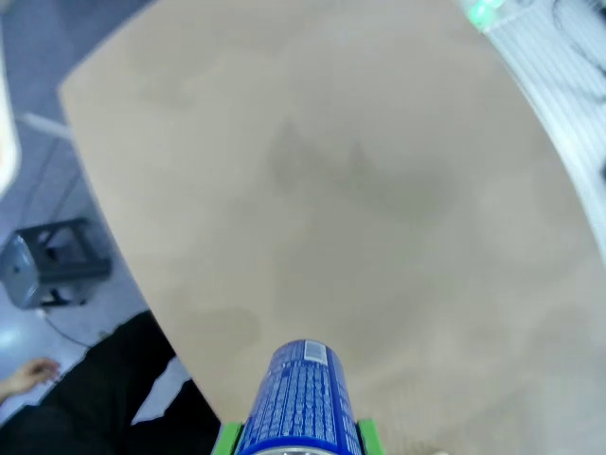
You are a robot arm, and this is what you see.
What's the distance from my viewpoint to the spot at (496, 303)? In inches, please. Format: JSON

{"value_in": 16.9}

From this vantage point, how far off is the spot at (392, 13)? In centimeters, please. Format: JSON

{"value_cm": 32.9}

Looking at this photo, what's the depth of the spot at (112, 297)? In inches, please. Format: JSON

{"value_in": 53.6}

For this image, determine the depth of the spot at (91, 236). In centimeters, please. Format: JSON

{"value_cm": 140.2}

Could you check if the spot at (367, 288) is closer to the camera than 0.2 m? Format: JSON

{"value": false}

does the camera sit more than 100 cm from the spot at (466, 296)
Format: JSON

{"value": false}

